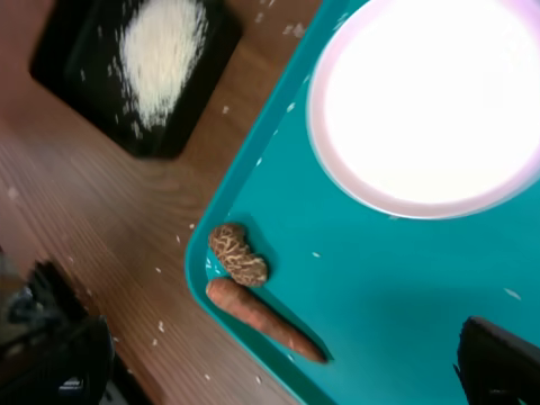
Would the carrot at (233,298) be close enough for the gripper if its fingertips can move just 100 millimetres? True or false?
false

In the picture, would the carrot at (233,298) be moved right or left to get to the teal tray at (405,275)?
right

